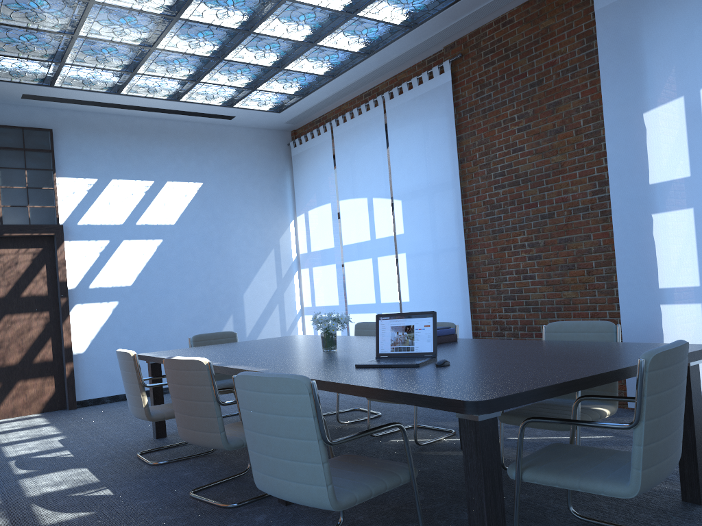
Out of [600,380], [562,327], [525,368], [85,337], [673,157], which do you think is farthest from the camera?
[85,337]

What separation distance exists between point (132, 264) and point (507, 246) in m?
5.19

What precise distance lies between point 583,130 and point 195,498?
457 cm

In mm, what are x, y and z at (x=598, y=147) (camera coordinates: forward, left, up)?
(5517, -2245, 1269)

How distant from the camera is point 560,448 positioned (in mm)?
2921

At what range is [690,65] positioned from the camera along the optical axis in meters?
4.74

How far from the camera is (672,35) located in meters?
4.84

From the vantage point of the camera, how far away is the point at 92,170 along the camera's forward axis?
328 inches

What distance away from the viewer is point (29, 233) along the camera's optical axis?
7.76 m

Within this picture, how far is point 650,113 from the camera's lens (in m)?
5.02

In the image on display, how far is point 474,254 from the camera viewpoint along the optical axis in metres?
6.86

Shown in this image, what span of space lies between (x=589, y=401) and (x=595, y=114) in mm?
2869

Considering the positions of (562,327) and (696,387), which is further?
(562,327)

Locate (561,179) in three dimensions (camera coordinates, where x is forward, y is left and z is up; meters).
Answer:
(5.85, -2.03, 1.04)

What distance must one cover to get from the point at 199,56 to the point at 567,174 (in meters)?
4.17

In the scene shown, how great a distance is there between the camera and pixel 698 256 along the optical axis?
4.77m

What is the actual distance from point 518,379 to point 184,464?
3127 mm

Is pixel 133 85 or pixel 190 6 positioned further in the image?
pixel 133 85

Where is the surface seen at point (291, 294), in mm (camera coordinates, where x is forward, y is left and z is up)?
(9960, 972, -125)

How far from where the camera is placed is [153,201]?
28.8 ft

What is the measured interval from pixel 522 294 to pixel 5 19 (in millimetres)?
5652

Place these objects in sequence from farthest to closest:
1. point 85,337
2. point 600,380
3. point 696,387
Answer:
1. point 85,337
2. point 696,387
3. point 600,380

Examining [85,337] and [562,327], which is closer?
[562,327]
